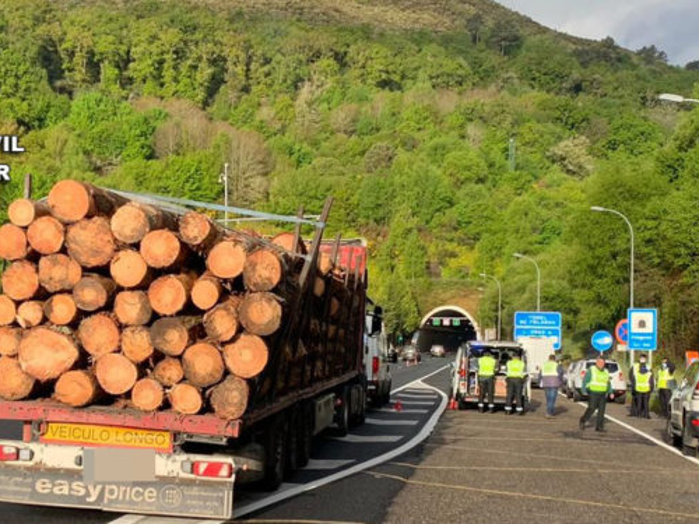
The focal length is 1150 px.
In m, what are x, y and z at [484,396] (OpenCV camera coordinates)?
(3.48, 3.46, 29.59)

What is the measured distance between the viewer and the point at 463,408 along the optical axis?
102ft

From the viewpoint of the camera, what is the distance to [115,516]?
10.6 meters

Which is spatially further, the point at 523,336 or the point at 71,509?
the point at 523,336

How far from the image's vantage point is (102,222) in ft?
33.8

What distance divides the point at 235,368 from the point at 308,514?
1.70 m

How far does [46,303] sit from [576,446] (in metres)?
12.1

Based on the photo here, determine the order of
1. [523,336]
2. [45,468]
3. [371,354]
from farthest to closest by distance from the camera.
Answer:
[523,336], [371,354], [45,468]

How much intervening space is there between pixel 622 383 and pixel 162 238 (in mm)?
31854

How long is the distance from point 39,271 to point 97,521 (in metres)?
2.32

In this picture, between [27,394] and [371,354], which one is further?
[371,354]

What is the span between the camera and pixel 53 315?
10444mm

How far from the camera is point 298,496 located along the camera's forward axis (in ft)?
39.6

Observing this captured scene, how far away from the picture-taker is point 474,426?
24275mm

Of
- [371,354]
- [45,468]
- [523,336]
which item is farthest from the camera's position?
[523,336]

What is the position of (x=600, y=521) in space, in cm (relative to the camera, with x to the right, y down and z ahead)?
(242, 251, 1106)

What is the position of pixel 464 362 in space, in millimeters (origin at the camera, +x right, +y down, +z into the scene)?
(3067, 2677, 30540)

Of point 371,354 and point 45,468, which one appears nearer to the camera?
point 45,468

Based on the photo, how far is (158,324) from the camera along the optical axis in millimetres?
10137

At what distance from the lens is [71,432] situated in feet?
33.8

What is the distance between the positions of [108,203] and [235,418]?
232 cm

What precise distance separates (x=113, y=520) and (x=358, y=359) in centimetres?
1173

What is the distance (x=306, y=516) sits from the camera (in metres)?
10.7
